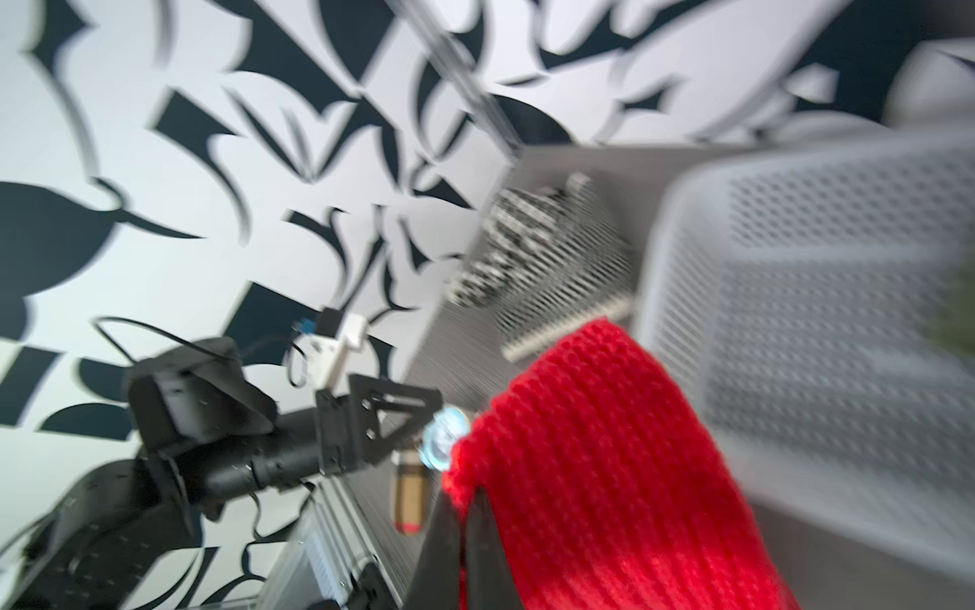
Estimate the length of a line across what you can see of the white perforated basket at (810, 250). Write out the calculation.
Physical size ~ 26.3 cm
Edge pixels: (804, 150), (804, 518)
Size in pixels = 518 - 150 = 368 px
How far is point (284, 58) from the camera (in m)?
0.454
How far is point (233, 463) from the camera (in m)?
0.265
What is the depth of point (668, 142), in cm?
50.3
